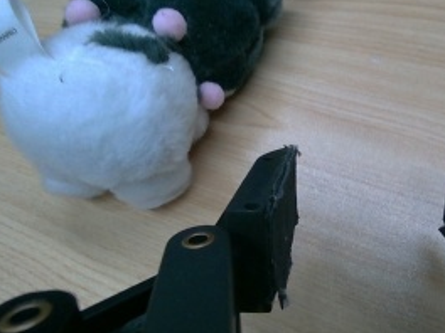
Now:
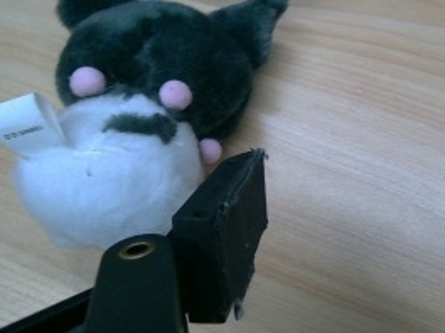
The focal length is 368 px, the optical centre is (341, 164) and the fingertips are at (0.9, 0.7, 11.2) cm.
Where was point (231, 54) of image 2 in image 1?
out of view
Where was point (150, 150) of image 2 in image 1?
[132, 64]
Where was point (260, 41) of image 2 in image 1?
out of view
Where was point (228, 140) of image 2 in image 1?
[237, 97]
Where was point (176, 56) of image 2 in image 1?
out of view
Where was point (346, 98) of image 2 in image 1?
[364, 53]
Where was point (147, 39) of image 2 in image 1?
out of view
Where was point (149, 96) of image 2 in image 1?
[143, 26]
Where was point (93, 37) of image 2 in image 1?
out of view
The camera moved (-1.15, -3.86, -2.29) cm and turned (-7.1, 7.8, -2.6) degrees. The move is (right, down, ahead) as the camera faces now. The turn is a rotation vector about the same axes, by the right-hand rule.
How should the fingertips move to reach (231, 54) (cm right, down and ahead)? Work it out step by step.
Same point in image 1: out of view, so can't triangulate
Estimated depth ≈ 14.7 cm
Right of the camera = (x - centre x) * depth / focal length = (231 - 341) * 14.7 / 368 = -4.4 cm
Down from the camera = (y - centre y) * depth / focal length = (54 - 164) * 14.7 / 368 = -4.4 cm
From the fingertips = (right, down, depth) - fingertips = (-4.4, -4.4, 14.7) - (0.9, 0.7, 11.2) = (-5.3, -5.1, 3.5) cm
Between the fingers? no
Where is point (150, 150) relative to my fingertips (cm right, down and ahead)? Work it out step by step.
Same point in image 1: (132, 64)
Lens distortion: small
Without the rotation = (132, 64) rotated by (7.1, -7.8, 2.6) degrees = (54, -12)
Parallax in y = -12 - 150 = -162 px
Pixels from centre = -12 - 164 = -176 px
Depth = (focal length * move down - pixels from centre * move ahead) / parallax = (368 * (-3.86) - (-176) * (-2.29)) / (-162) = (-1420.48 - 403.04) / (-162) = -1823.52 / (-162) = 11.3 cm
Right of the camera = (x - centre x) * depth / focal length = (150 - 341) * 11.3 / 368 = -5.9 cm
Down from the camera = (y - centre y) * depth / focal length = (150 - 164) * 11.3 / 368 = -0.4 cm
From the fingertips = (right, down, depth) - fingertips = (-5.9, -0.4, 11.3) - (0.9, 0.7, 11.2) = (-6.8, -1.1, 0.1) cm
Between the fingers? no
